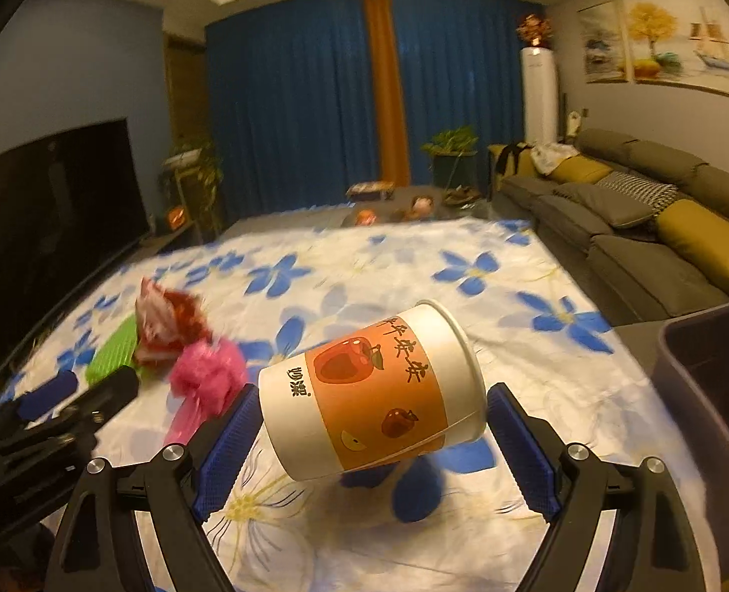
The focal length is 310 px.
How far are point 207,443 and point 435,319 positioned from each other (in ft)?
0.296

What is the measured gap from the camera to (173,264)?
1.554ft

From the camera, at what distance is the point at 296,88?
244.5cm

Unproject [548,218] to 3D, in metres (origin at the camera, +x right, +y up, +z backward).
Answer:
(1.031, 0.448, -1.486)

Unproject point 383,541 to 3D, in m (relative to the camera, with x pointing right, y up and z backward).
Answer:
(0.008, -0.119, -0.116)

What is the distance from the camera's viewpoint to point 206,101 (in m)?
2.437

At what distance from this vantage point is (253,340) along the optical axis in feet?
0.881

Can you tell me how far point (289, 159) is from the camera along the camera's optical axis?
9.203 feet

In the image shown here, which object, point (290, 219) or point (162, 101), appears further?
point (290, 219)

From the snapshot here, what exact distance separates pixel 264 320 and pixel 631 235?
64.69 inches

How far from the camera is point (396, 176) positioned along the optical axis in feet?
9.276

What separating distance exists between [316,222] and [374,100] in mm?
1312

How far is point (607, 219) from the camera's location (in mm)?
1138

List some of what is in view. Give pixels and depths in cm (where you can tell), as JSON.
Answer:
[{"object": "dark bin", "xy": [717, 407]}, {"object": "flowered counter", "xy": [427, 262], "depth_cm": 36.3}, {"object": "paper cup", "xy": [377, 390], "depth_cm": 10.1}]

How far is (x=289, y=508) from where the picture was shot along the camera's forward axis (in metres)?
0.135

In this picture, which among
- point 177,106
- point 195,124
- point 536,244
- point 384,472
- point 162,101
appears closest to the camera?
point 384,472

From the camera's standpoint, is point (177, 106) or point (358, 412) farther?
point (177, 106)

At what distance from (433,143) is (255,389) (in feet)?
4.382
